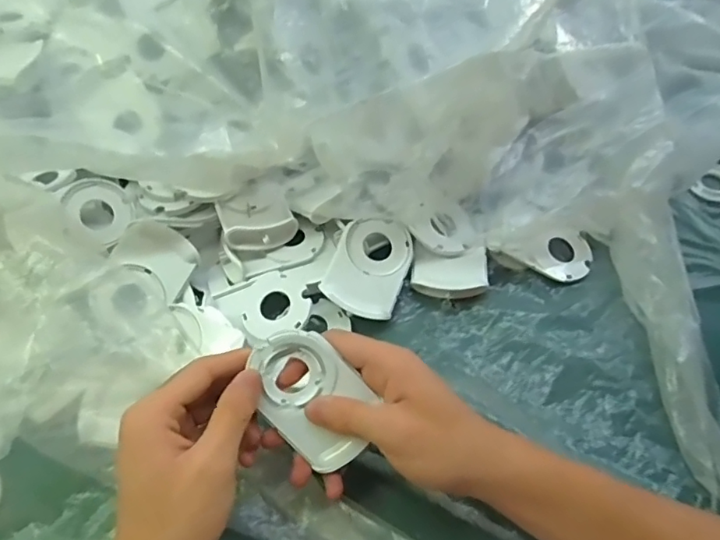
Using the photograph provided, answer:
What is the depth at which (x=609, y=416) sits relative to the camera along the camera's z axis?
0.376 metres

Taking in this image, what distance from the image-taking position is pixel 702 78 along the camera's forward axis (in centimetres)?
49.3

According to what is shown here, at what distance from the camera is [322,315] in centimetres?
41.1

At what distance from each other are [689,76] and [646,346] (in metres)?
0.263

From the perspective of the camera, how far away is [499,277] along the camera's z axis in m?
0.433

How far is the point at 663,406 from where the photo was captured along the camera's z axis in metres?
0.378

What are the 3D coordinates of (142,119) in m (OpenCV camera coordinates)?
(-0.176, -0.121, 0.435)

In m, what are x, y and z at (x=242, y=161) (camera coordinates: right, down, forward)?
(-0.083, -0.075, 0.380)

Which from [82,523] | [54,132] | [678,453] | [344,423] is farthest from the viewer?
[54,132]

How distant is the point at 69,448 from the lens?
0.343m

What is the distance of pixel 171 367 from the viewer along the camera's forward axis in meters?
0.352

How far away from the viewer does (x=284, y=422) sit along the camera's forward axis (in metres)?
0.309

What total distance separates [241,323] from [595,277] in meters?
0.280

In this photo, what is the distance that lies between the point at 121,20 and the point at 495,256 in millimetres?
372

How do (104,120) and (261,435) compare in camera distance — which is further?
(104,120)

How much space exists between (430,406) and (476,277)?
0.152m

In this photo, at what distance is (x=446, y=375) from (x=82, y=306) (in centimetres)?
26.6

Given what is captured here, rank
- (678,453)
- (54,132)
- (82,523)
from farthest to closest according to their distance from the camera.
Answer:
(54,132)
(678,453)
(82,523)

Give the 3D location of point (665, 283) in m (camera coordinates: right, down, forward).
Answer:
(0.216, 0.010, 0.390)

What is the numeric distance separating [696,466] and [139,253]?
0.410 metres

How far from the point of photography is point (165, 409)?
0.274 meters

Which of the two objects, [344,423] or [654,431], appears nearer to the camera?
[344,423]
